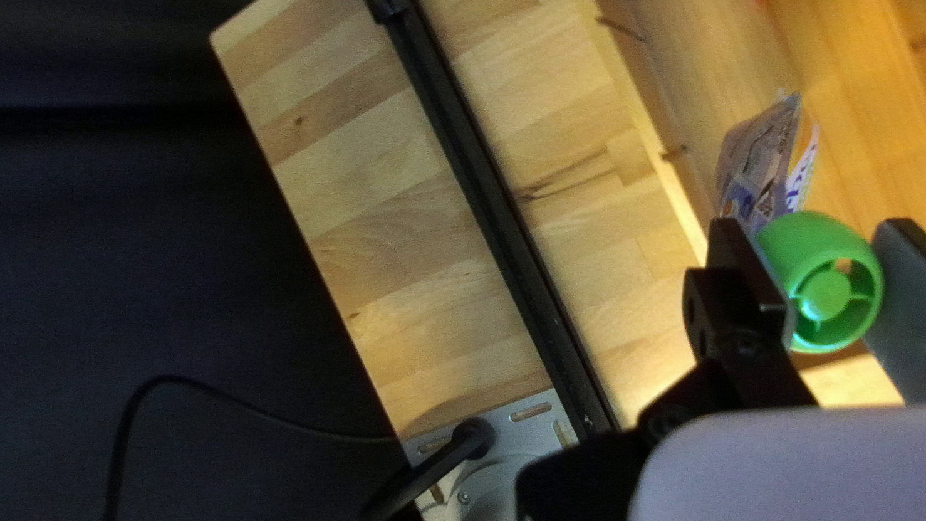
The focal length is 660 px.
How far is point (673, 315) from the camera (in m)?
0.378
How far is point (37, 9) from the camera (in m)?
0.536
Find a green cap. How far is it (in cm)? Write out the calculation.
Pixel: (822, 261)
Edges: (804, 211), (848, 344)
Size in the image = sqrt((848 - 804)^2 + (344 - 211)^2) = 140 px
True size: about 3.1 cm
Distance = focal length * true size / size in the image = 660 * 3.1 / 140 = 14.6 cm
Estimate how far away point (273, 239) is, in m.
0.835
